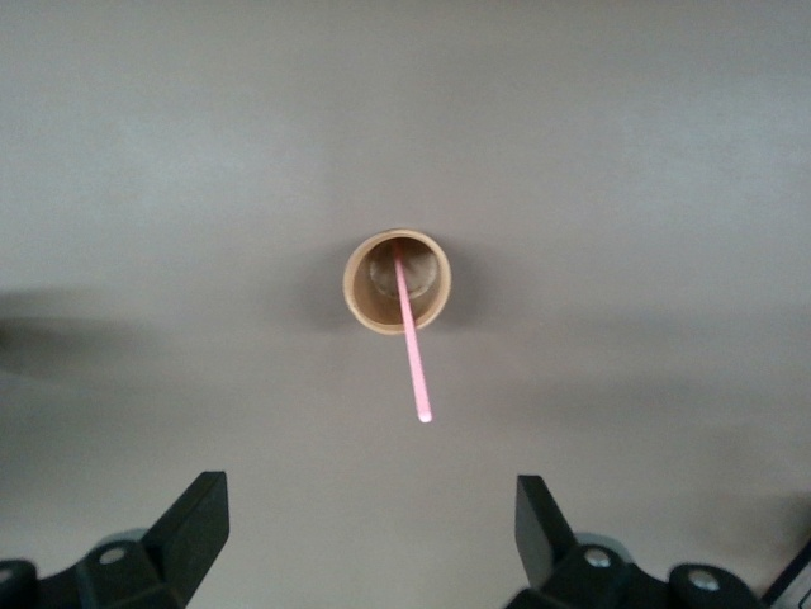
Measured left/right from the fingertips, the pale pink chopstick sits 1.9 cm right.
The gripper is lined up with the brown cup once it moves 1.4 cm left and 2.5 cm up.
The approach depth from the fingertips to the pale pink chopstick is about 15.6 cm.
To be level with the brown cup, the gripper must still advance 24.5 cm.
